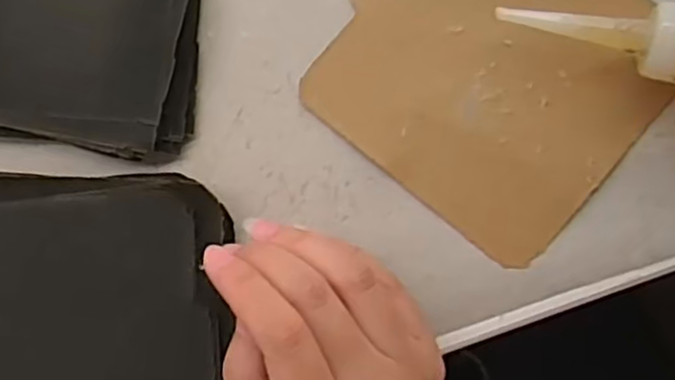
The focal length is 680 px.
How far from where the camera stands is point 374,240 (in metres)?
0.306

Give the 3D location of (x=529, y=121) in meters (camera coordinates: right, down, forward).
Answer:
(0.081, -0.030, 0.299)

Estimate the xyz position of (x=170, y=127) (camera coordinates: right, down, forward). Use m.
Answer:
(-0.076, -0.029, 0.305)

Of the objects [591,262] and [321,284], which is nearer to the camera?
[321,284]

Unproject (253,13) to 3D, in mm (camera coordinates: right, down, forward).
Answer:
(-40, -84, 315)

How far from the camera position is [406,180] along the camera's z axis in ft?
0.998

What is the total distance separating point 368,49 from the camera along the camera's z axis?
306 millimetres

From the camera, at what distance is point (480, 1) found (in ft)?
0.982

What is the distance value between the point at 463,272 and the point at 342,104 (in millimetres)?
89

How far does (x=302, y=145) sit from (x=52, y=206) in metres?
0.119

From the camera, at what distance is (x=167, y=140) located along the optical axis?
30.6cm

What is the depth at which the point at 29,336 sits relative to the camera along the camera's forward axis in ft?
1.013

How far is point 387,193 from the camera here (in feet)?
1.002

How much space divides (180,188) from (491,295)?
0.465 feet

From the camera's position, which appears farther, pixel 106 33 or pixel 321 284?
pixel 106 33

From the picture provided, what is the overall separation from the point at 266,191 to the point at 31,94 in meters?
0.119

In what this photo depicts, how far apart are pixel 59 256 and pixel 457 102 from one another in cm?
19.3

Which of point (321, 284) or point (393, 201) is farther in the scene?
point (393, 201)

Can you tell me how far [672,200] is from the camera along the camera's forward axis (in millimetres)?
296

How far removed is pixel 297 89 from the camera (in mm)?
311
